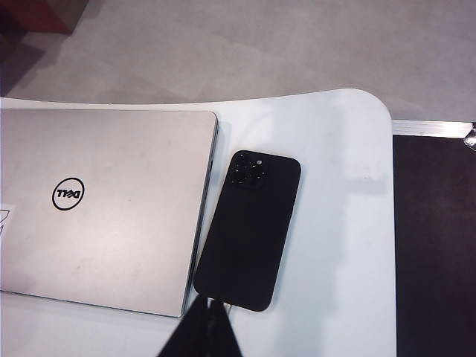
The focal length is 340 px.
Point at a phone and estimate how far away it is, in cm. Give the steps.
Pixel: (249, 227)
Endpoints: (212, 220), (285, 237)
Apparent size = √((285 - 212)² + (237 - 220)²) = 75 px
Real size ≈ 8.0 cm
Distance = focal length · real size / apparent size = 340 · 8.0 / 75 = 36.3 cm
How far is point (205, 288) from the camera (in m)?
0.332
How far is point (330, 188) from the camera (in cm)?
36.4
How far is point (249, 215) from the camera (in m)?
0.351
